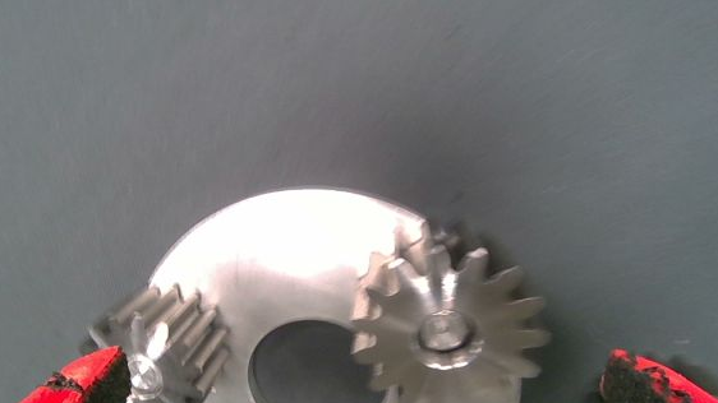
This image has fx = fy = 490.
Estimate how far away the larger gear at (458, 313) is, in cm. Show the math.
True size ~ 4.6 cm
Opposite edges: (355, 358), (517, 288)
Size in the image = sqrt((517 - 355)**2 + (358 - 288)**2) = 176 px
Depth = focal length * true size / size in the image = 490 * 4.6 / 176 = 12.8 cm
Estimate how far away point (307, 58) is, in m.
0.145
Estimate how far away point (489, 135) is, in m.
0.147
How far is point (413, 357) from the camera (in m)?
0.129
